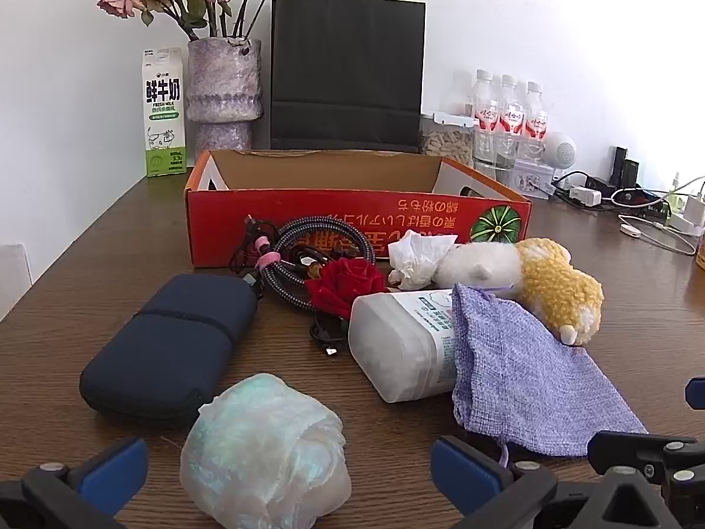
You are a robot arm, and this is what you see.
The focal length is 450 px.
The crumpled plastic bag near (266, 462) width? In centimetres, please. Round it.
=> About 6 centimetres.
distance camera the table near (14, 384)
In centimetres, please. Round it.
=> About 24 centimetres.
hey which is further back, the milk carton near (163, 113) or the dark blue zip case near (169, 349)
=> The milk carton.
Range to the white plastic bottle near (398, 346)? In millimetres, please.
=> About 223 millimetres.
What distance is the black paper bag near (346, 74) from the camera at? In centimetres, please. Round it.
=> About 64 centimetres.
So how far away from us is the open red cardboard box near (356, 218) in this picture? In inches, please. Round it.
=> About 15 inches.
